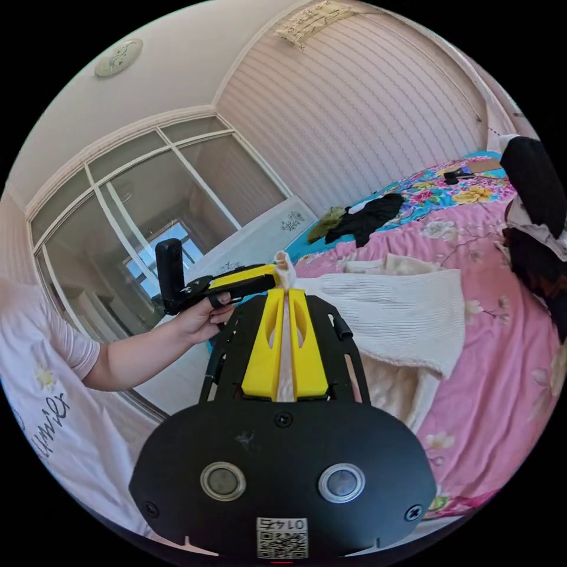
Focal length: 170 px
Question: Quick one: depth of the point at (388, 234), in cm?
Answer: 59.6cm.

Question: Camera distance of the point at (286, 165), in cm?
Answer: 162.7cm.

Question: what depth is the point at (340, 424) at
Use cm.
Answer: 4.2cm.

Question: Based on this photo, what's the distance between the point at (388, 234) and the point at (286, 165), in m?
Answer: 1.661m.

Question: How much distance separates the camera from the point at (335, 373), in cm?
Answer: 6.3cm.

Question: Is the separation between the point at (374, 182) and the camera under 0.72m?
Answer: No.

